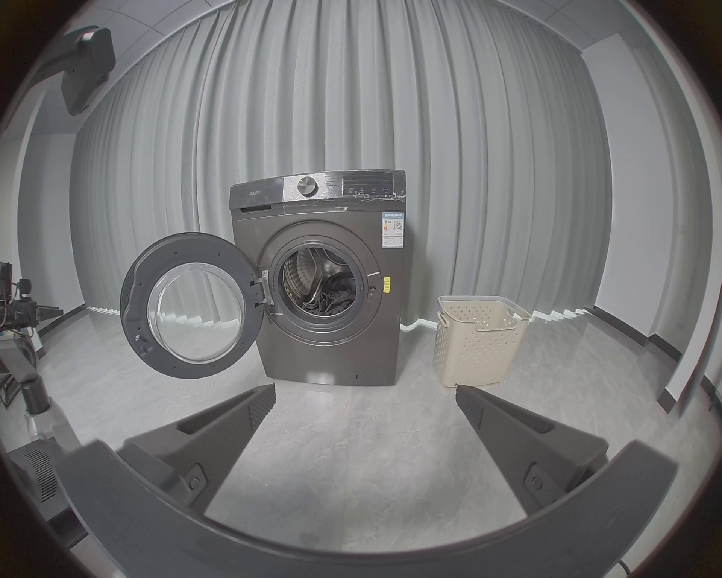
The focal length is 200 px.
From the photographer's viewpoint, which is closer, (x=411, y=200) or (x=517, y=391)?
(x=517, y=391)

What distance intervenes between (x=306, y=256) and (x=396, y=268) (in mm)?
495

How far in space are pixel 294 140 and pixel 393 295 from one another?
1.052 meters

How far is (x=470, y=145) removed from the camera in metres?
0.905

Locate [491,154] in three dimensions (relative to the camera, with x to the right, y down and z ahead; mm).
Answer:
(808, -824, 916)

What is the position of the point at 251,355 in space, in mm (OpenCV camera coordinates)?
(-628, 387, 1003)

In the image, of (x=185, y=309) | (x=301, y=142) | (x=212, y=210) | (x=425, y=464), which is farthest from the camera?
(x=185, y=309)

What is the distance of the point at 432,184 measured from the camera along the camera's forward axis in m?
1.038

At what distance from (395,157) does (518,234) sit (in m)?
0.956

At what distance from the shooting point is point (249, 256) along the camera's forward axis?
630 millimetres

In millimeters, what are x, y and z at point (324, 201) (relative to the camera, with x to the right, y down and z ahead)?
(-110, -261, 555)

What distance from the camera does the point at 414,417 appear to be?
0.652 m

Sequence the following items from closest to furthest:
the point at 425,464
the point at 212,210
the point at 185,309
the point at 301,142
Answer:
the point at 425,464 < the point at 301,142 < the point at 212,210 < the point at 185,309

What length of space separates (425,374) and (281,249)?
0.836 m

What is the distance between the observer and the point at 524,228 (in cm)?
105.0

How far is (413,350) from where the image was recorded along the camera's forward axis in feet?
3.489

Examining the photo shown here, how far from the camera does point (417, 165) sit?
959 millimetres

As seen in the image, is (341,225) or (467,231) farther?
(467,231)

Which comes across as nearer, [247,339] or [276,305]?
[247,339]

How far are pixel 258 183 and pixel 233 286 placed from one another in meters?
0.347

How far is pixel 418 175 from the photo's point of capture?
97.6 centimetres

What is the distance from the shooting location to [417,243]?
1.119 meters

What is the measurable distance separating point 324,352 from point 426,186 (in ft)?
3.424
